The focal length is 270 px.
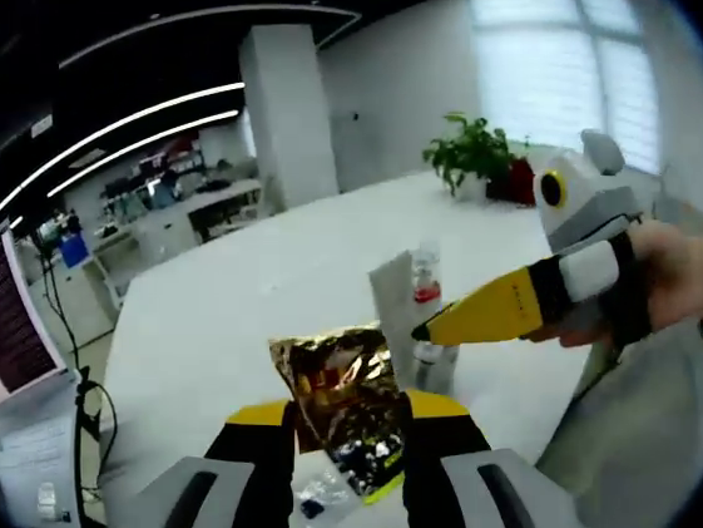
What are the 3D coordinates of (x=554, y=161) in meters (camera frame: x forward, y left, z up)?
(0.132, -0.138, 0.071)

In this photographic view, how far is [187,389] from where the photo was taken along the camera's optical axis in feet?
1.158

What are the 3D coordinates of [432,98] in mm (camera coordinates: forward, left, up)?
(2283, -851, 1721)

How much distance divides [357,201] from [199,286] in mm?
772

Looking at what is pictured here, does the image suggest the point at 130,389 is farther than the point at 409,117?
No

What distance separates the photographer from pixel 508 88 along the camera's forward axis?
64.73 inches

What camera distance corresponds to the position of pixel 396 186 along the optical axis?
1351 mm

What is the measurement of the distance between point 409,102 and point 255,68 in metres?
1.754

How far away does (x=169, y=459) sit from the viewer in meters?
0.230

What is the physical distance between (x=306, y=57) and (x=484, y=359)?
10.914ft

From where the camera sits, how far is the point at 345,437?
0.349ft

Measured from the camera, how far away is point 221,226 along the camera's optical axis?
120.80 inches

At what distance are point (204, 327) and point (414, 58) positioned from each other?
3052 millimetres

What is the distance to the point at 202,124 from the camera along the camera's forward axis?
13.931ft

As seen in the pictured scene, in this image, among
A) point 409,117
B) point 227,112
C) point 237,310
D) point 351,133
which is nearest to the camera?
point 237,310

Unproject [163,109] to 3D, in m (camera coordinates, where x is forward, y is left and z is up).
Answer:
(3.621, 3.694, 3.120)

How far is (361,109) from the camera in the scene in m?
3.083

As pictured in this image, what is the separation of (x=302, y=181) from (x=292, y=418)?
3.069m

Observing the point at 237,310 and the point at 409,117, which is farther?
the point at 409,117

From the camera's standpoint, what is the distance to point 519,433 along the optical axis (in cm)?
22.3

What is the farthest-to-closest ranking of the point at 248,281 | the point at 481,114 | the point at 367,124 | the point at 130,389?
the point at 367,124 > the point at 481,114 > the point at 248,281 > the point at 130,389

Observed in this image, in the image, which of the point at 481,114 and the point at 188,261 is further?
the point at 481,114

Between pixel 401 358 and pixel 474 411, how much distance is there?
12.4 centimetres
